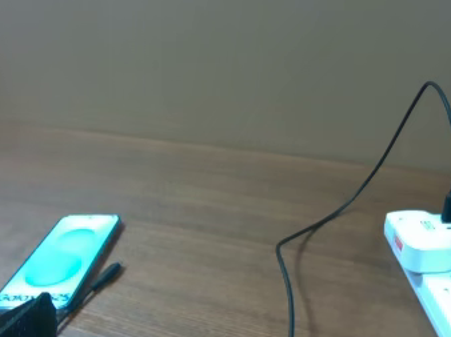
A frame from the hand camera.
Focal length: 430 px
For someone facing the camera, would it be right to tell them the phone at (x=56, y=271) is on their left compared to the white adapter at (x=435, y=247)?
no
Which side of the phone at (x=56, y=271) would I tap, left or right as seen in the image, to move it closer to the white adapter at (x=435, y=247)?
left
